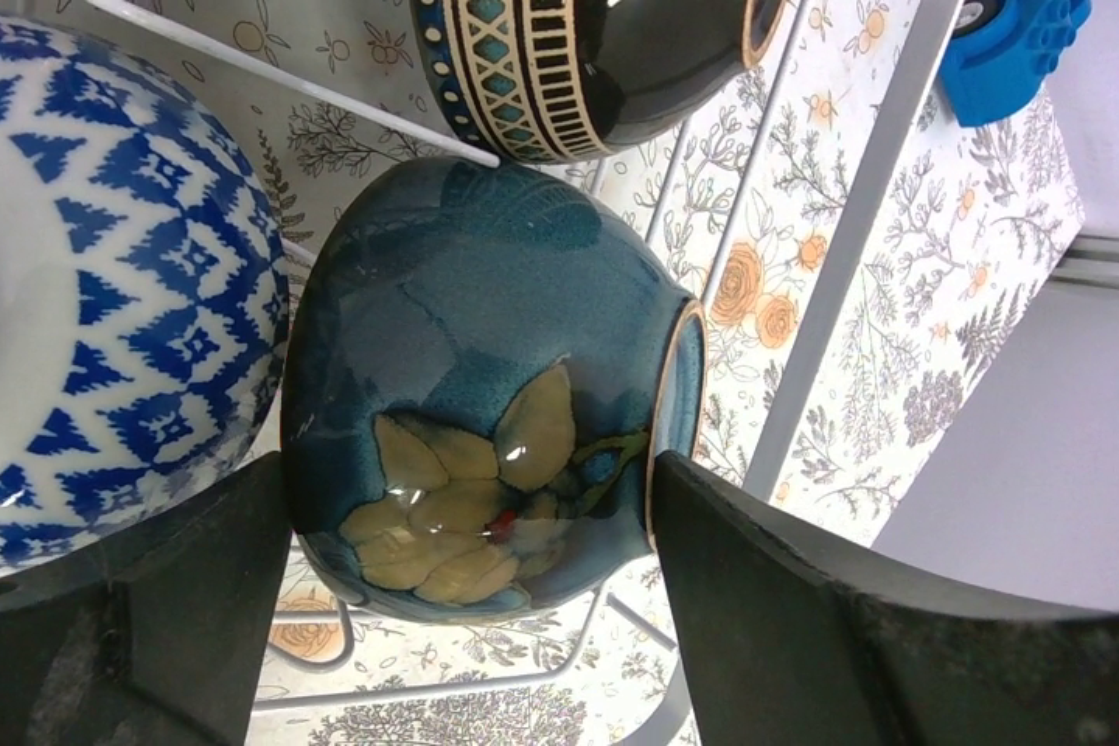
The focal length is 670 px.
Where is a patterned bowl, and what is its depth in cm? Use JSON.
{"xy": [495, 379], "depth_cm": 12.3}
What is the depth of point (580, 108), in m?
0.14
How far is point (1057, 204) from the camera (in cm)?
43.5
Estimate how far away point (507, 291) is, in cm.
12.9
